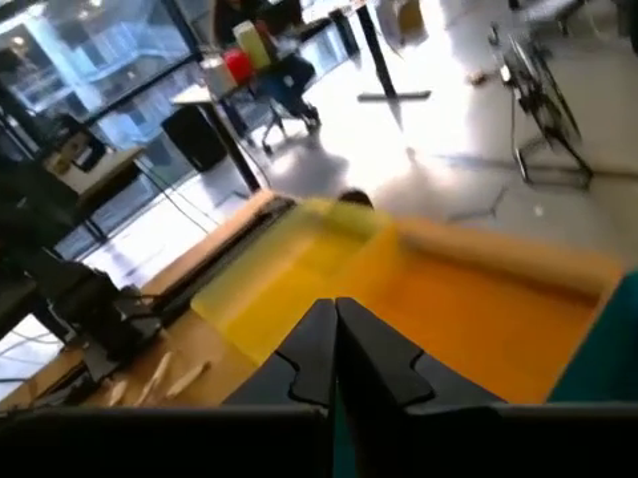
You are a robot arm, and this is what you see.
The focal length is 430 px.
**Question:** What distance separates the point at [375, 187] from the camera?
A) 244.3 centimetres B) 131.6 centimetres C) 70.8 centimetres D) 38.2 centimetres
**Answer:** A

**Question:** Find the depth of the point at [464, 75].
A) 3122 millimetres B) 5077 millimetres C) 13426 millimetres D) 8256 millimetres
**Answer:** A

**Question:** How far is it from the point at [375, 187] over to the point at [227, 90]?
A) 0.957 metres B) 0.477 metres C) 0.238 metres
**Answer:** A

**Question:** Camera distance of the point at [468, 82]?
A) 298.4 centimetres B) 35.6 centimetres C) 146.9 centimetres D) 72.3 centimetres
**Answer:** A

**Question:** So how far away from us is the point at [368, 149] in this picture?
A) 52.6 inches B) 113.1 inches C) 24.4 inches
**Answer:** B

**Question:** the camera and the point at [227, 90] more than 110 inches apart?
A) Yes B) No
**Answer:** B

